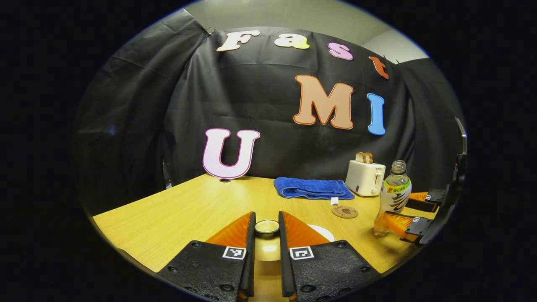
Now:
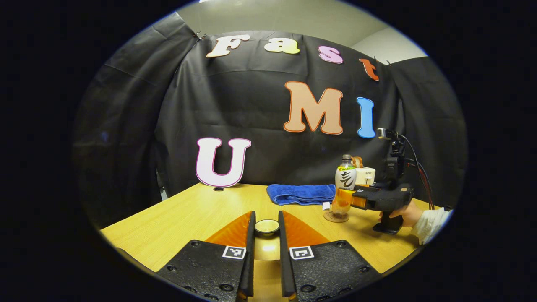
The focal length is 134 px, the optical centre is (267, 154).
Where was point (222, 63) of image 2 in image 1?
[232, 57]
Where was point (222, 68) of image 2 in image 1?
[233, 61]
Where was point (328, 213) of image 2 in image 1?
[337, 208]
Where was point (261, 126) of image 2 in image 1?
[271, 118]
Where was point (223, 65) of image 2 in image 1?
[234, 58]
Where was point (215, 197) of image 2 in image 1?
[220, 188]
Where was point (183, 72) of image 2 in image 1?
[194, 65]
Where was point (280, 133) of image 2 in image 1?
[289, 125]
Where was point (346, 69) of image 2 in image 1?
[356, 66]
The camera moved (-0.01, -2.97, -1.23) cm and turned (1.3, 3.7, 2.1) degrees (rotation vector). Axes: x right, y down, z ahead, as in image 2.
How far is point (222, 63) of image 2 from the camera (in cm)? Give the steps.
In image 1: (232, 57)
Lens distortion: too large to triangulate
Depth ≈ 64.8 cm
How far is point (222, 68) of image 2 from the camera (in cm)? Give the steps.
In image 1: (233, 61)
Lens distortion: too large to triangulate
Depth ≈ 65.2 cm
